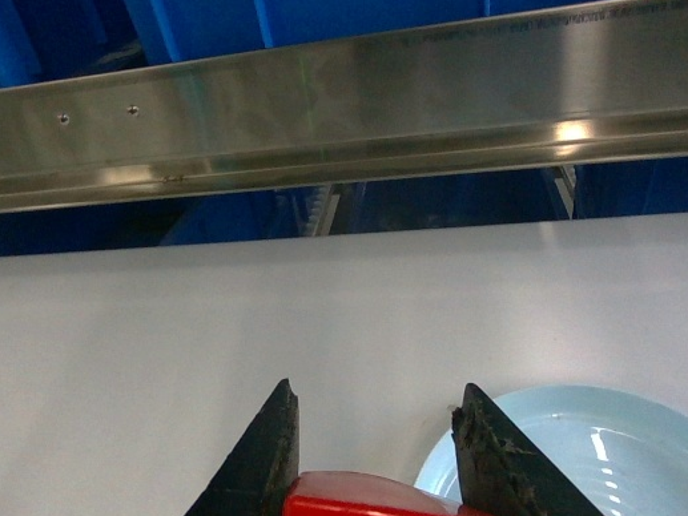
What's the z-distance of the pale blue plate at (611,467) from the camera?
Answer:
Approximately 11.3 inches.
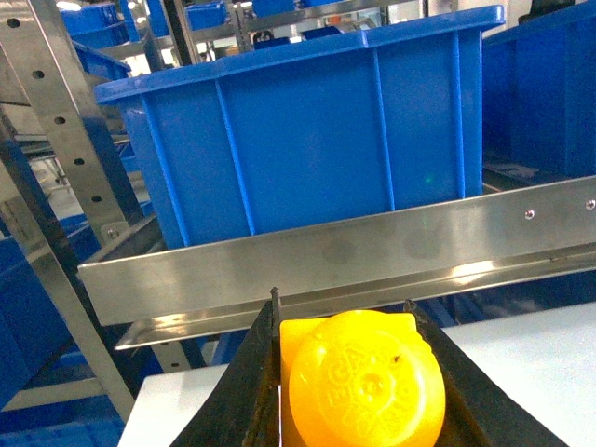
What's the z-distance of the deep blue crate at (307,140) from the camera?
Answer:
Approximately 12.9 inches.
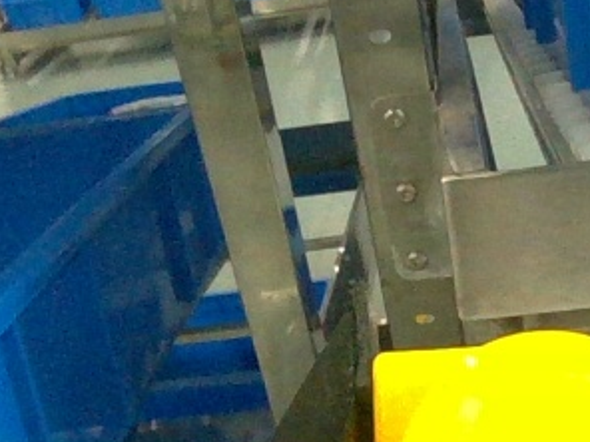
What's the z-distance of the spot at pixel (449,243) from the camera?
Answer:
Approximately 14.5 inches.
